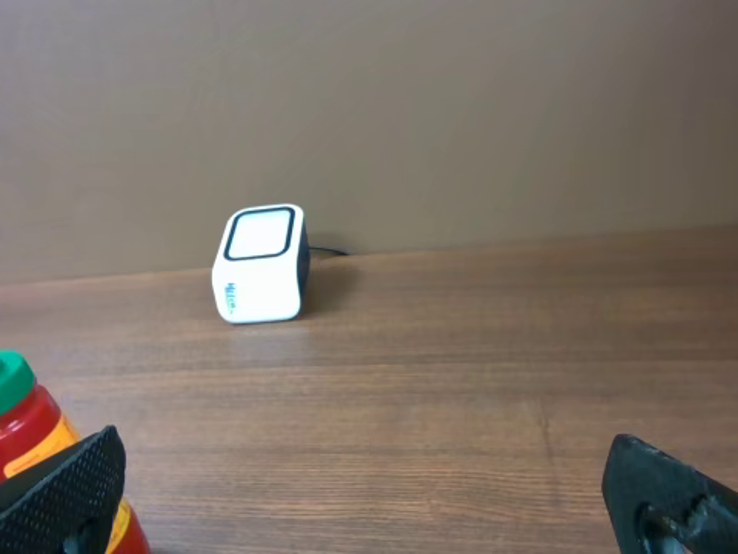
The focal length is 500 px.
Input: Of the point at 526,220 and the point at 378,314, which sits deeper in the scene?
Output: point at 526,220
Input: Depth comparison between the point at 279,350 and the point at 485,150: which is farther?
Output: point at 485,150
Input: does the point at 23,62 exceed 44 cm in distance from the camera
Yes or no?
Output: yes
Input: Compute the depth of the point at 56,396 in camera coordinates. In cm, please. Digits only.
Output: 44.7
Input: Find the distance between the point at 383,48 and the camera. In cm, please. Digits only.
Output: 53.1
